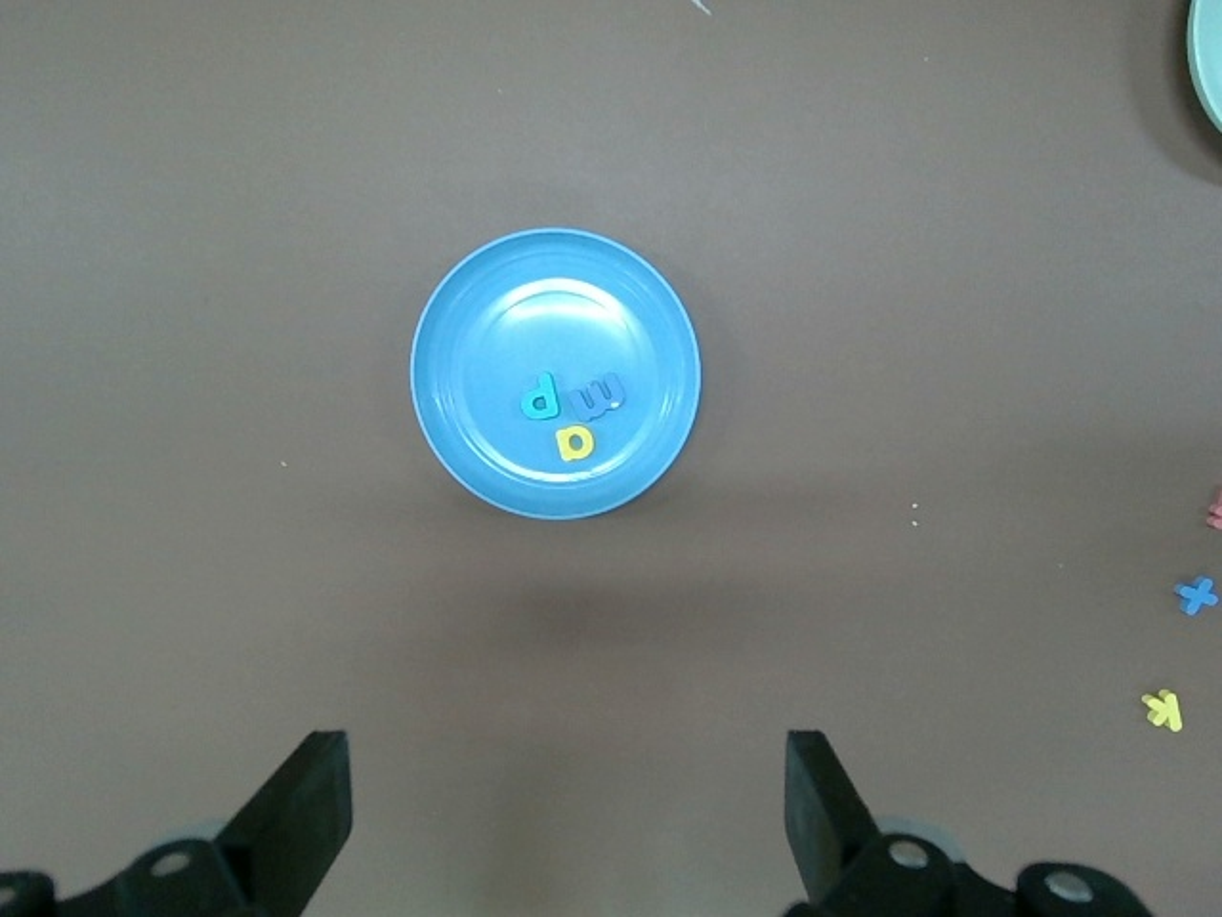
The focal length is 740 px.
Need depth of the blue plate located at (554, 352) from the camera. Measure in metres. Approx. 0.518 m.
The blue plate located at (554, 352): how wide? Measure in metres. Approx. 0.196 m.
